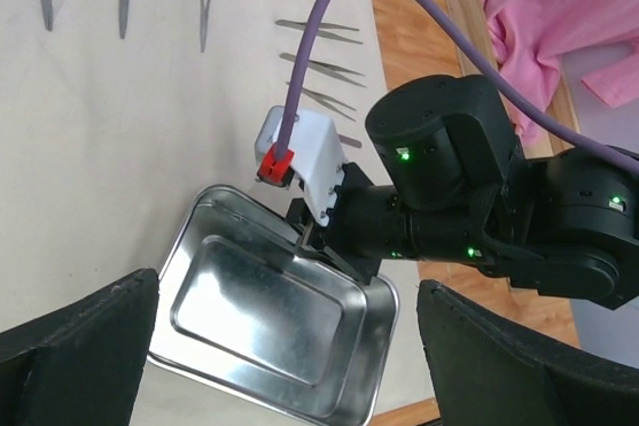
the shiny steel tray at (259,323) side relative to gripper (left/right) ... left
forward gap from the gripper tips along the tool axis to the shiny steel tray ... 13 centimeters
